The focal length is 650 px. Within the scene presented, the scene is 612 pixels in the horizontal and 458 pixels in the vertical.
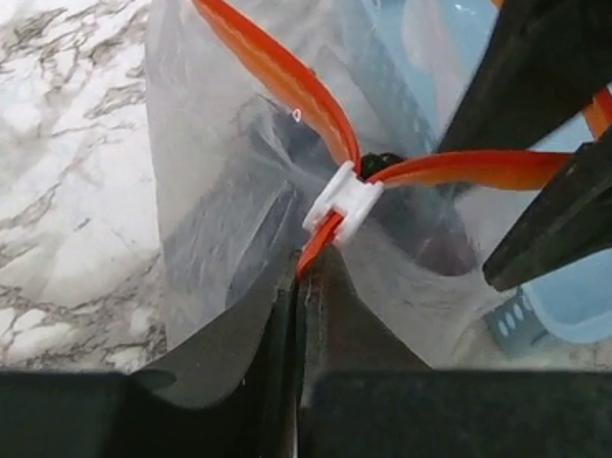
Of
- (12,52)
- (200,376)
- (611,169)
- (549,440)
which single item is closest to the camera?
(549,440)

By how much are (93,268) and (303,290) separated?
0.300m

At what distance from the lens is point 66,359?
365mm

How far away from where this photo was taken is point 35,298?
378mm

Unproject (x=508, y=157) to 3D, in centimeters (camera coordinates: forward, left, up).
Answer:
(14.6, -4.7, 1.6)

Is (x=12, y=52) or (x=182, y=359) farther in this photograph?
(x=12, y=52)

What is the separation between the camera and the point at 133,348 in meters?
0.368

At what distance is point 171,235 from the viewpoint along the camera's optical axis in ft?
1.255

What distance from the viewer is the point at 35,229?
1.302ft

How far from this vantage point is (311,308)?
0.104 meters

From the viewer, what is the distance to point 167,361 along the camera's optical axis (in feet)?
0.279

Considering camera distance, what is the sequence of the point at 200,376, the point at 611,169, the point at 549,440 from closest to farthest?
1. the point at 549,440
2. the point at 200,376
3. the point at 611,169

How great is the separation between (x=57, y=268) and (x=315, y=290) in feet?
1.018

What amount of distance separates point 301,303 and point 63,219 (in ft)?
1.073

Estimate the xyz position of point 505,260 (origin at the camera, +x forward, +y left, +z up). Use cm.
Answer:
(15.2, -4.7, -0.7)

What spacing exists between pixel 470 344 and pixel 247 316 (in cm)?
29.2

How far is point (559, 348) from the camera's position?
1.219 feet

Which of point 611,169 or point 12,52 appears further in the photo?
point 12,52

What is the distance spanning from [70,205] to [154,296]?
0.082 meters

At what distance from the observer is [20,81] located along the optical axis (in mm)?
442

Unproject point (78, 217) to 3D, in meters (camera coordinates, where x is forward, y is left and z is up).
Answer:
(0.401, 0.138, 0.008)

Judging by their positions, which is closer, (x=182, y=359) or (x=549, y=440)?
(x=549, y=440)

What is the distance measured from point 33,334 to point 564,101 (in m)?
0.311
